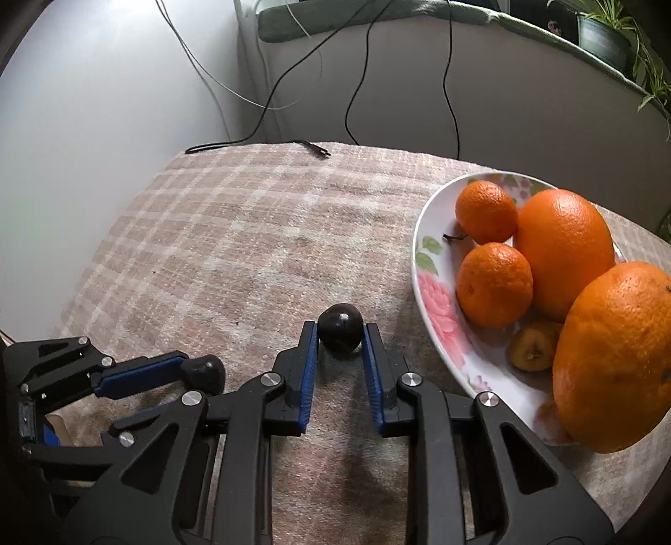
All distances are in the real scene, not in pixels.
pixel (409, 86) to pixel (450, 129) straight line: 11.6 centimeters
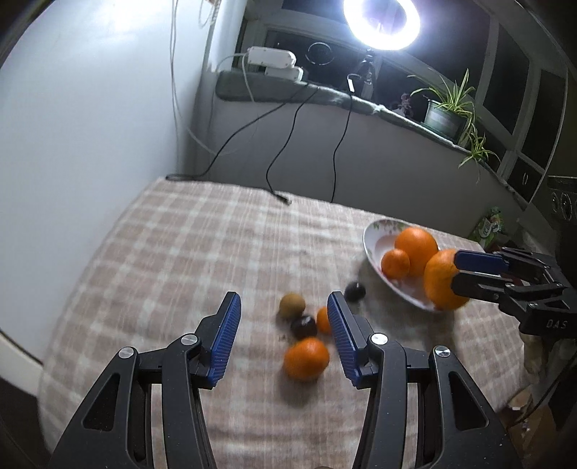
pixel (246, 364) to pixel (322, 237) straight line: 20.7 centimeters
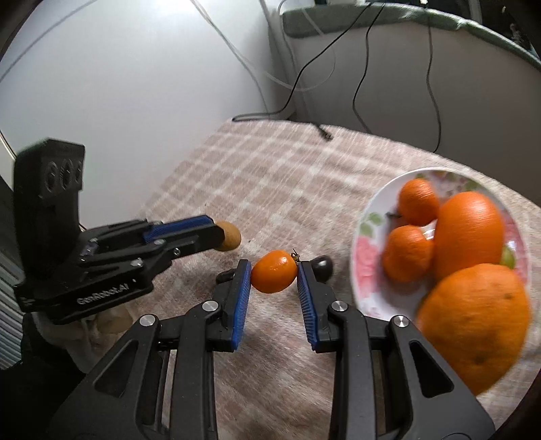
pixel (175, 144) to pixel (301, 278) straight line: 36.2 centimeters
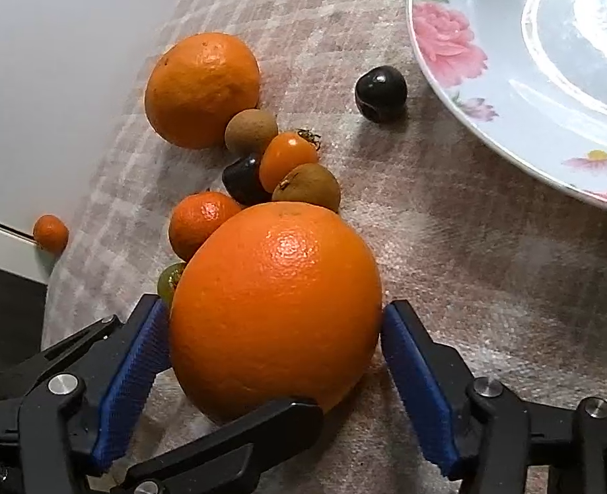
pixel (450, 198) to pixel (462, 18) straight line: 7.0 centimeters
